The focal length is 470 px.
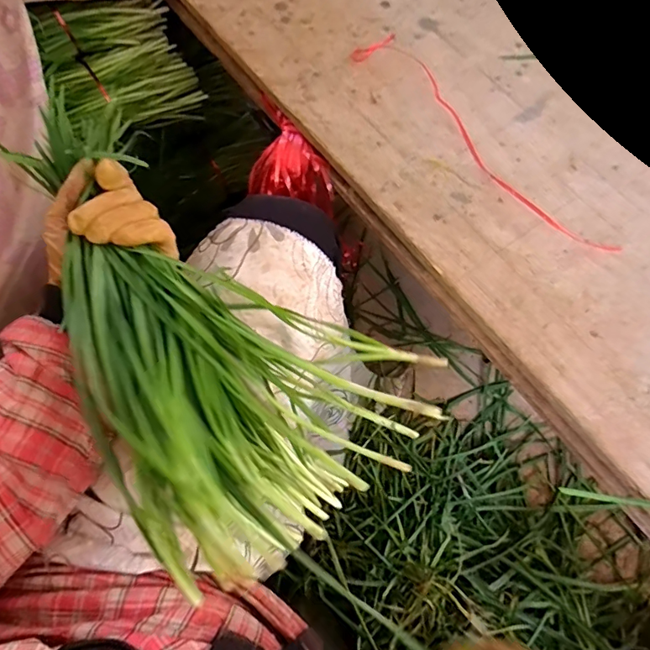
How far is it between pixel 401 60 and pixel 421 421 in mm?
499

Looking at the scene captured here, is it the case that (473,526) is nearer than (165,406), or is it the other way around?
(165,406)

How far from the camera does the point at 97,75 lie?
23.22 inches

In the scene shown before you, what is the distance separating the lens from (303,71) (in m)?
0.487

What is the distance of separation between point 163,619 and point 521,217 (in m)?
0.416

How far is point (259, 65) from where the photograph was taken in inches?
19.11

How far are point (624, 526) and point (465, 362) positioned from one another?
32.9 centimetres

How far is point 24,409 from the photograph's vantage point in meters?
0.299

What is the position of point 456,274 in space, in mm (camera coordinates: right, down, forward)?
(112, -43, 403)

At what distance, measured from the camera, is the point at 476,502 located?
0.666m

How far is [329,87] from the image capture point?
0.479 meters

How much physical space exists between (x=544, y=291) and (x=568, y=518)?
46.2 cm

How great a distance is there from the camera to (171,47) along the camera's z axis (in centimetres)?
59.4

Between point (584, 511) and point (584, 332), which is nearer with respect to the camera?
point (584, 332)

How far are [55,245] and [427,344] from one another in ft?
1.956

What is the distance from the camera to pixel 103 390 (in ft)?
0.869

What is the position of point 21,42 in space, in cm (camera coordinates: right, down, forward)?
(-30.4, -28.3, 47.1)

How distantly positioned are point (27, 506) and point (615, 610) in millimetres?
733

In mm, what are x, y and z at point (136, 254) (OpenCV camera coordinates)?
(-130, -48, 325)

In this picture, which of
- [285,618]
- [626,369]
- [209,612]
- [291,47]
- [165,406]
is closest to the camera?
[165,406]

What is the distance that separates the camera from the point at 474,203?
17.02 inches

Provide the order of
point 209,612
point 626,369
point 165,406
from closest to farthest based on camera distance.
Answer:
point 165,406 → point 209,612 → point 626,369

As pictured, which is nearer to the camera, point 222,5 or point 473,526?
point 222,5
